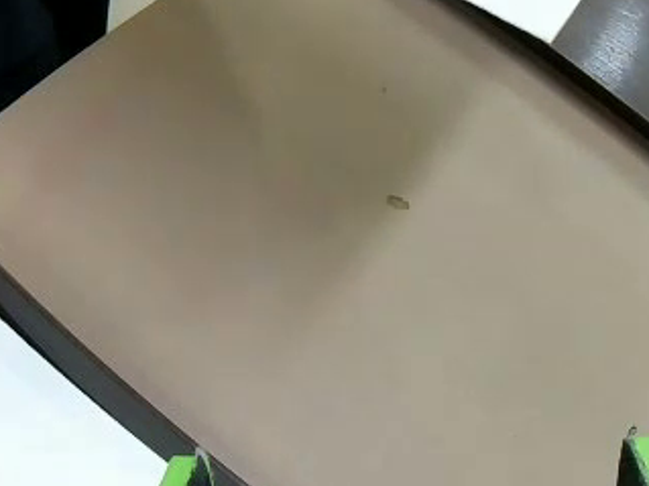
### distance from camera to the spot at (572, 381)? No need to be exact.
0.47 meters

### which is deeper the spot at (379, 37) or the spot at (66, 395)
The spot at (379, 37)

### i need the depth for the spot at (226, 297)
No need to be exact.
0.44 meters

